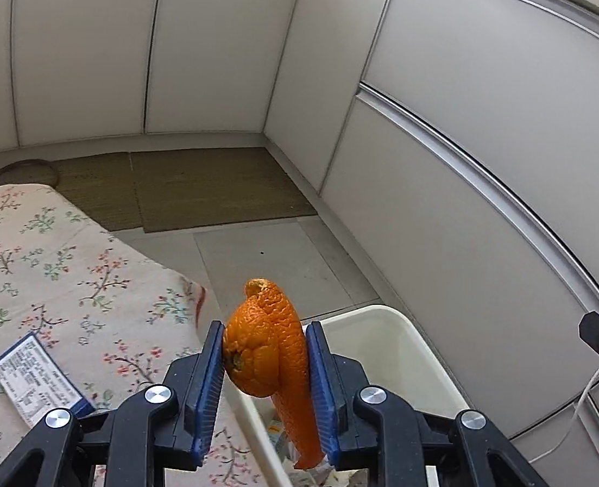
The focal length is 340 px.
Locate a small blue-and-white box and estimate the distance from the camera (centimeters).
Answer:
(43,382), 19.3 centimeters

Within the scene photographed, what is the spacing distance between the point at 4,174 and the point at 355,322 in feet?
3.447

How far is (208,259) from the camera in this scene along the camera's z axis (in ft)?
2.400

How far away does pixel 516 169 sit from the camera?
0.426 metres

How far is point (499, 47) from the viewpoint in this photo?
1.294 feet

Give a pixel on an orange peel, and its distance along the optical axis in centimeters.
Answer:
(269, 357), 9.8 centimeters

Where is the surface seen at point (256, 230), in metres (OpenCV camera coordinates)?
(-0.109, -0.034, 0.850)

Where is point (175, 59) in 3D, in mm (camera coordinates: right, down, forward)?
(-336, -521, 791)

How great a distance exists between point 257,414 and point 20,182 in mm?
952

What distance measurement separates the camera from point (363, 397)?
0.076 metres

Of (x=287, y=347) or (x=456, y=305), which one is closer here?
(x=287, y=347)

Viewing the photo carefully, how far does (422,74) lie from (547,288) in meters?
0.428

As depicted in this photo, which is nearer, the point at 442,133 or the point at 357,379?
the point at 357,379

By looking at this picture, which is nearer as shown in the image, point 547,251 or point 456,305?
point 547,251

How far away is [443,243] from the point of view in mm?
568

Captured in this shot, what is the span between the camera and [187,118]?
3.106ft

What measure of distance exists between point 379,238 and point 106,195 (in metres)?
0.699

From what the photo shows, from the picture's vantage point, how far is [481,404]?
50.0cm

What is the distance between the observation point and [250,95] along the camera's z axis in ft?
3.255
